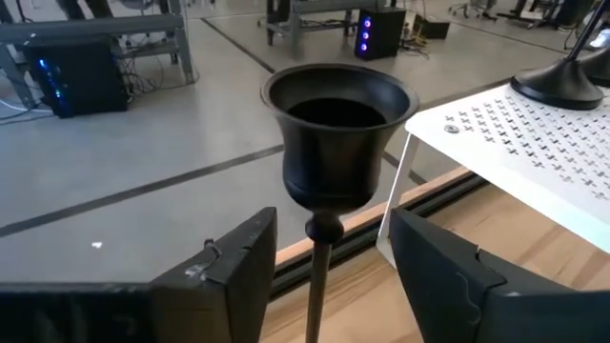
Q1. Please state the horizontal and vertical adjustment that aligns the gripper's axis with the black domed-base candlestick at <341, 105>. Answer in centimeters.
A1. Right by 0.2 cm, then up by 4.1 cm.

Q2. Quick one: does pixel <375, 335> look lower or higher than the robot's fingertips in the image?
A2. Lower.

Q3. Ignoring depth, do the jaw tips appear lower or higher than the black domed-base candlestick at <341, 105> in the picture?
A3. Lower.

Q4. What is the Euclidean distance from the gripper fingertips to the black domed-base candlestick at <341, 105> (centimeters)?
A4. Approximately 4.3 cm.

